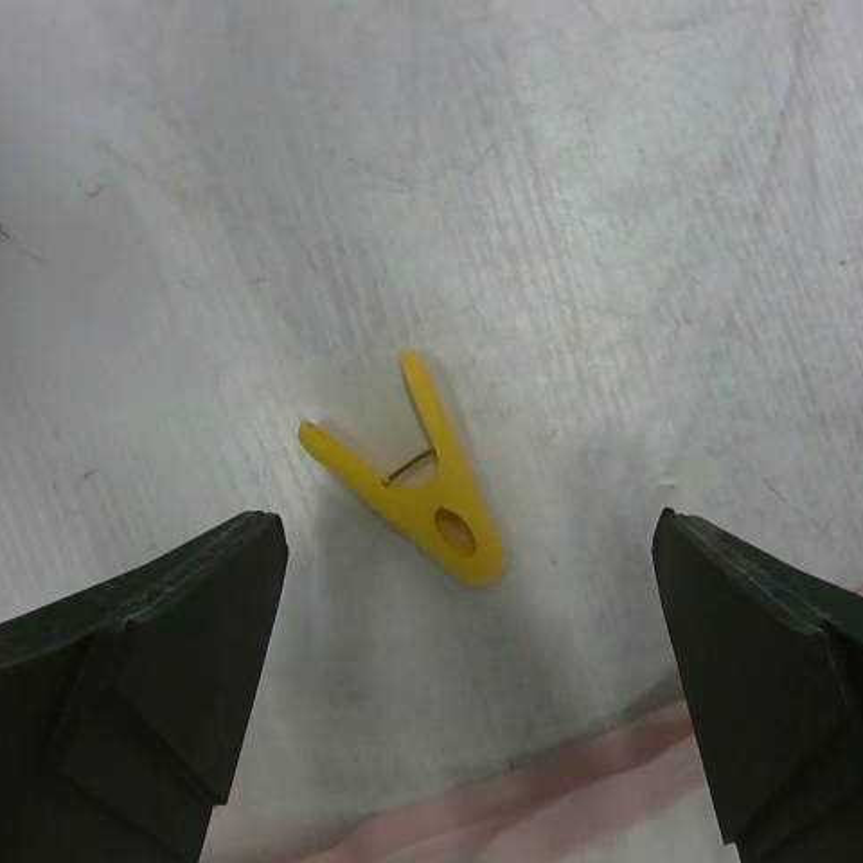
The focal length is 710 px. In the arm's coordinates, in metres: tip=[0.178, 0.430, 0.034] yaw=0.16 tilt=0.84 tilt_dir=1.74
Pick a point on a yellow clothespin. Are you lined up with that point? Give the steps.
Yellow clothespin: pixel (443, 516)
Where the gripper would land, going straight down: (457, 505)
Gap right in the image: about -0.003 m
Gap up in the image: about -0.002 m
Image right, in the arm's axes = (cos(yaw), sin(yaw)) = (cos(0.16), sin(0.16)) = (0.987, 0.159)
Image up, in the arm's axes = (-sin(yaw), cos(yaw)) = (-0.159, 0.987)
Move = gap right * image right + gap up * image up = -0.003 * (0.987, 0.159) + (-0.002) * (-0.159, 0.987) = (-0.003, -0.002) m
New position = tip + move = (0.178, 0.430) + (-0.003, -0.002) = (0.175, 0.428) m
Distance to move = sqrt((-0.003)^2 + (-0.002)^2) = 0.004 m
Lined up (within 0.02 m)? 0.004 < 0.02, so yes
